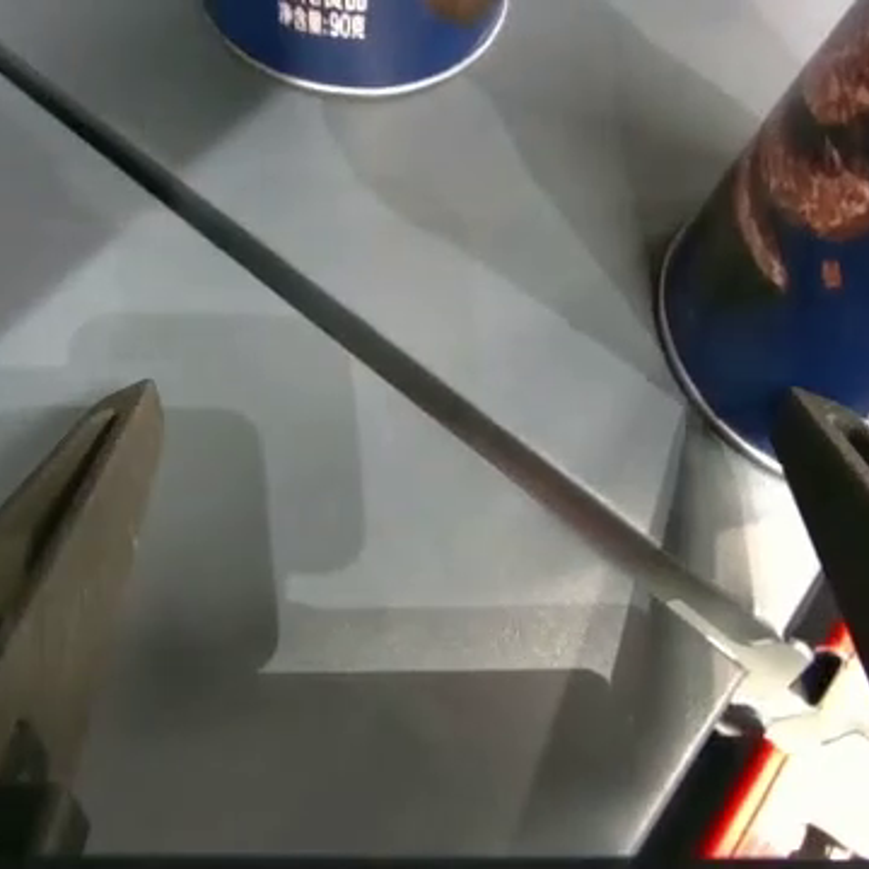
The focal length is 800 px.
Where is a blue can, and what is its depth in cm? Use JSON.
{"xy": [343, 47], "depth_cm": 15.5}
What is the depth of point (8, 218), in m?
0.15
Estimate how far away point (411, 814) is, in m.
0.12
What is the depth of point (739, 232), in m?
0.12
